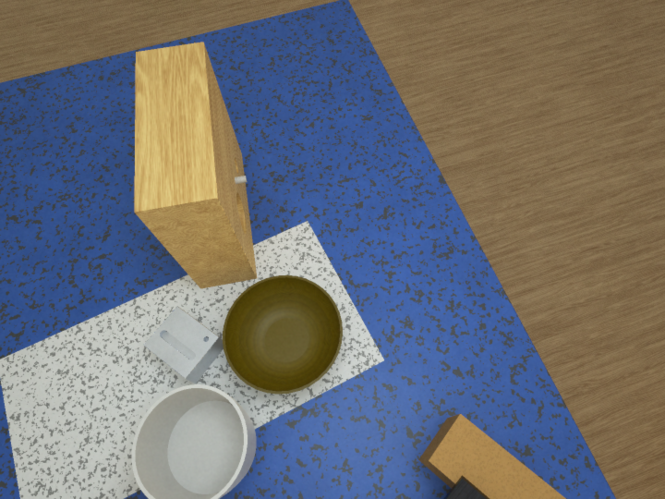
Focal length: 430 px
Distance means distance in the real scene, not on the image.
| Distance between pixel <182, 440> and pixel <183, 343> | 10.7cm |
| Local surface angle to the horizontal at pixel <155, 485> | 87 deg |
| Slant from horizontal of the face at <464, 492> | 24 deg |
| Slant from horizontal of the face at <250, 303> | 59 deg |
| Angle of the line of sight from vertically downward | 25 deg |
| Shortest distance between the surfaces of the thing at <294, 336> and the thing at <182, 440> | 2.0cm |
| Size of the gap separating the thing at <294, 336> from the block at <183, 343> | 0.8cm |
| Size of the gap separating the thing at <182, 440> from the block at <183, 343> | 2.0cm |
